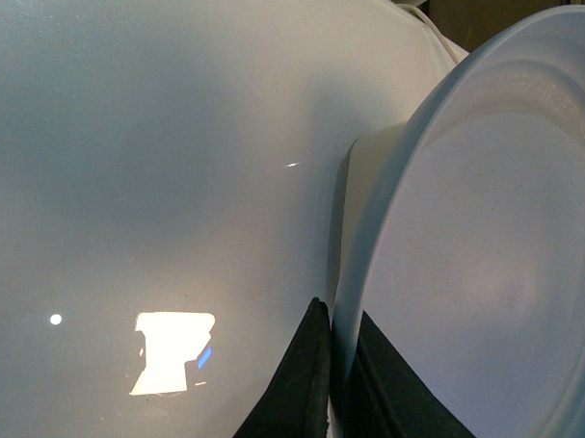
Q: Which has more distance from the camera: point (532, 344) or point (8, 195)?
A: Point (8, 195).
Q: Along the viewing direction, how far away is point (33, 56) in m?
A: 0.300 meters.
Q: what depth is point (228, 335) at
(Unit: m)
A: 0.377 meters.
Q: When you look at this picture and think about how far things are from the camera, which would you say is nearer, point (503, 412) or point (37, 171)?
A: Point (503, 412).
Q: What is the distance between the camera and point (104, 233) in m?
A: 0.321 meters.
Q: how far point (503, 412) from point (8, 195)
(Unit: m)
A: 0.341 meters.
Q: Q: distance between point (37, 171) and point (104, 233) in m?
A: 0.067 meters.
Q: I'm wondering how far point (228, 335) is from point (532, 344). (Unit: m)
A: 0.276 meters.
